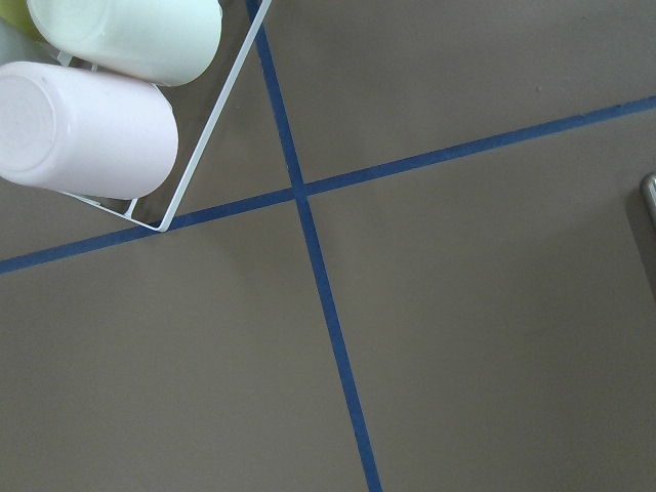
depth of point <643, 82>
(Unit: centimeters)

Depth: 38.5 centimeters.

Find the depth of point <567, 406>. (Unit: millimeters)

Roughly 368 millimeters from the viewpoint.

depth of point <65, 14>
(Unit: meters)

0.230 meters or so.

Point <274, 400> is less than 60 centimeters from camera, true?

yes

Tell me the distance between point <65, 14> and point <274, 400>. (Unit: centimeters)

Around 28.4 centimeters, point to point.

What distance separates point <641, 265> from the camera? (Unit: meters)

Maybe 0.375 meters.

